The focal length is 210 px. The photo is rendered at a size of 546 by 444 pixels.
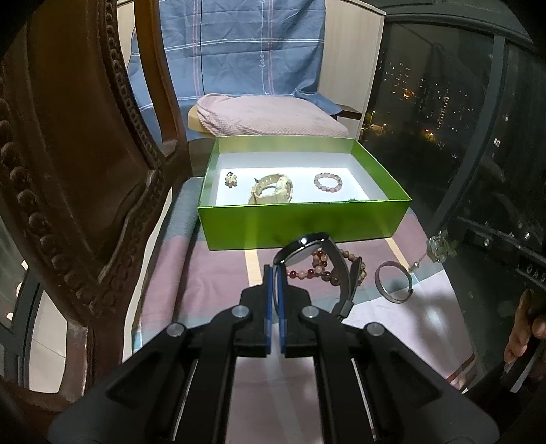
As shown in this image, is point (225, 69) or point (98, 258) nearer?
point (98, 258)

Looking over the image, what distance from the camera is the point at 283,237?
256 millimetres

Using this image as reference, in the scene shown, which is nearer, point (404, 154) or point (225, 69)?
point (225, 69)

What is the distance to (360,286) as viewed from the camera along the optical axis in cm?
23.0

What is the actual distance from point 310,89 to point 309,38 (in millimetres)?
284

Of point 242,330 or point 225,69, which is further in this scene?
point 225,69

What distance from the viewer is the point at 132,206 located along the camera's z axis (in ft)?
0.545

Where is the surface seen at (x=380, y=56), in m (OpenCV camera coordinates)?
(0.619, -0.926, 0.816)

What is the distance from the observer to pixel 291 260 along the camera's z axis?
0.121 metres

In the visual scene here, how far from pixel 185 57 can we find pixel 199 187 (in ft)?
2.698

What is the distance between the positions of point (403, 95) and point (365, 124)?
1.137 feet

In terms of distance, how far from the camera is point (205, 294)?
0.212 m

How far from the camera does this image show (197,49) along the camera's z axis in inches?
26.65

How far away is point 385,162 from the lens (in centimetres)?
104.1

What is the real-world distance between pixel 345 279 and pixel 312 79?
1054 mm

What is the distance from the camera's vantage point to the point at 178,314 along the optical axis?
187 mm

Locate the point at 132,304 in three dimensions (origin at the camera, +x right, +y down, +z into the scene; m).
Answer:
(-0.118, 0.073, 0.136)
